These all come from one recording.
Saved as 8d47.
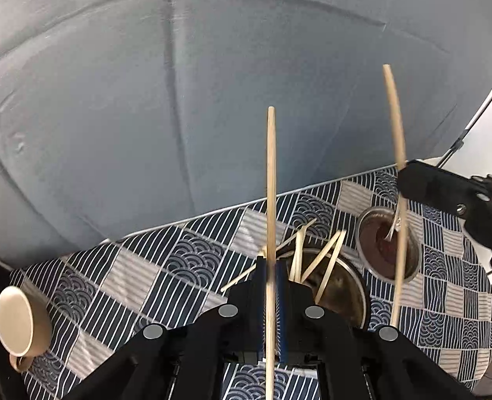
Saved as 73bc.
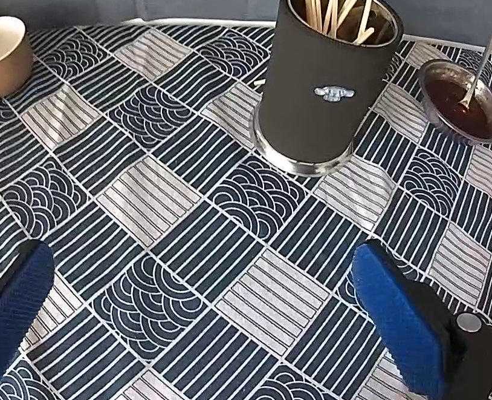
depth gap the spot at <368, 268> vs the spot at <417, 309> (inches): 1.0
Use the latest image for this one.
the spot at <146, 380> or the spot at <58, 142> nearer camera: spot at <146, 380>
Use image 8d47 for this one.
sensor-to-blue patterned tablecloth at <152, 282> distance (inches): 12.3
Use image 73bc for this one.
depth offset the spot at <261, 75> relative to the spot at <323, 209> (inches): 3.2
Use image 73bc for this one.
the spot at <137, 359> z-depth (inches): 10.8
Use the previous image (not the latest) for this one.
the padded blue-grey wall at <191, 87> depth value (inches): 7.2
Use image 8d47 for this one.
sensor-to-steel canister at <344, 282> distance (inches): 7.7
